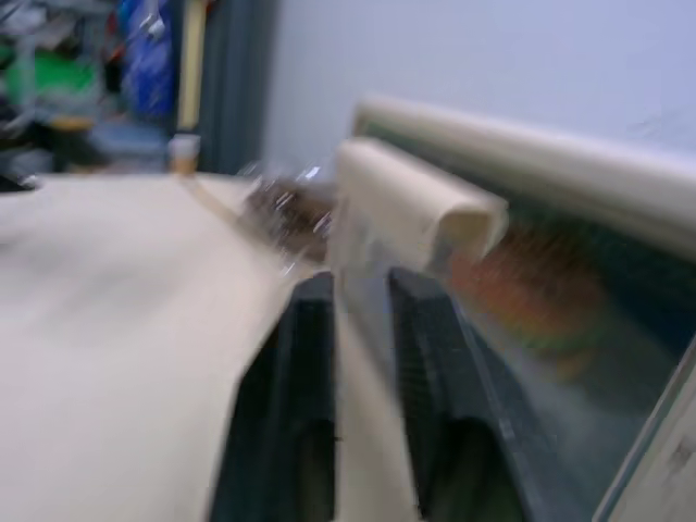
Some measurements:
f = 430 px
1. Next: point (x=566, y=195) or point (x=623, y=171), which is closer to the camera? Format: JSON
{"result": "point (x=623, y=171)"}
2. For this image, determine the depth of point (x=663, y=222). Report lengths in centimetres. Format: JSON
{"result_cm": 11.1}
3. How far away from the viewer does point (x=233, y=246) sit (centimetres)? Format: JSON
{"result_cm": 52.1}
4. Point (x=345, y=28) vs point (x=534, y=154): is the first one nearer the camera? Format: JSON
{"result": false}
